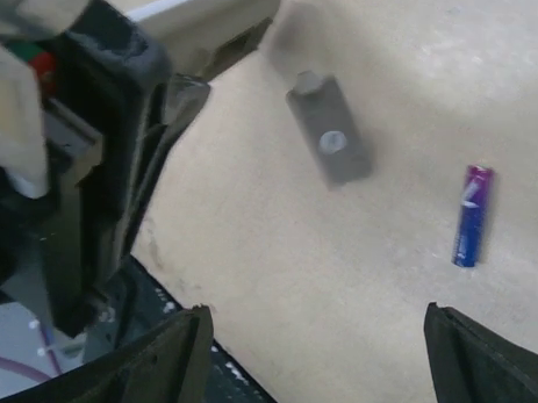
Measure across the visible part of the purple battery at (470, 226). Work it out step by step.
Real size: about 4.3 cm
Edge pixels: (463, 267), (481, 167)
Size in the image = sqrt((481 - 463)^2 + (267 - 167)^2) = 102 px
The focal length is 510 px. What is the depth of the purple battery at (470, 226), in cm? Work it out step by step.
Distance from the camera = focal length * real size / size in the image = 510 * 4.3 / 102 = 21.5 cm
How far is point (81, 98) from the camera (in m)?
0.09
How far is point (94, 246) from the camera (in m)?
0.12
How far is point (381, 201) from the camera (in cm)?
24.7
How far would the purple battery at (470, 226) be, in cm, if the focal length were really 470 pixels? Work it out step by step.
Distance from the camera = focal length * real size / size in the image = 470 * 4.3 / 102 = 19.8 cm
